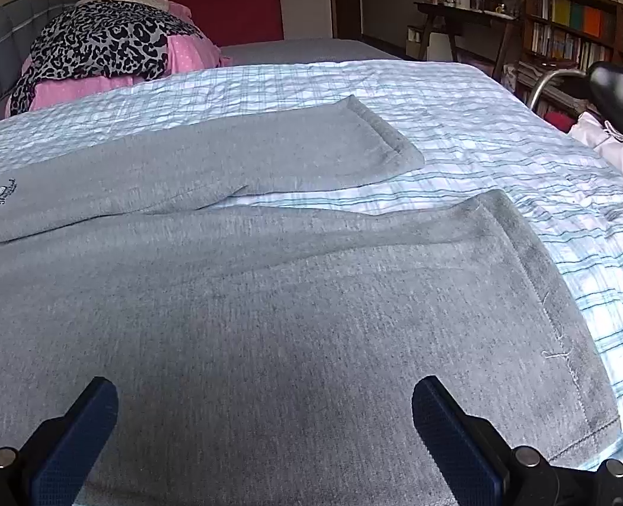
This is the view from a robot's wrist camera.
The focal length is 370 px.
### Find the distance between the spot at (374, 387) and the camera. [cm]
17.5

### Find the distance between the spot at (165, 320) and the camera. [cm]
20.4

### Find the distance between the spot at (530, 395) and the camera. [cm]
16.7

### Find the distance between the spot at (450, 169) and the camera. [cm]
39.7

### Find the distance between the spot at (405, 25) and the camera. [cm]
366.5

### Find the distance between the spot at (211, 314) and the camera. [cm]
20.9

### What is the depth value of the spot at (450, 300)? [cm]
22.0

### What's the distance between the spot at (165, 320) and the spot at (450, 300)? [cm]
17.8

